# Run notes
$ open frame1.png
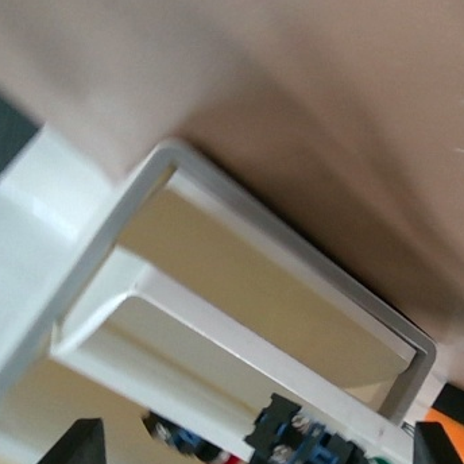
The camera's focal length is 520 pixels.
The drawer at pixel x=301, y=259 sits 23.4 centimeters from the gripper's fingertips.
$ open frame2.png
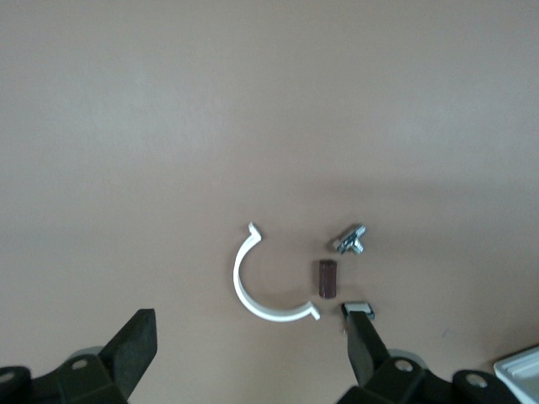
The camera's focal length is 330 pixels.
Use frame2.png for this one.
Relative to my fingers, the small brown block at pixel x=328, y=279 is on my right.
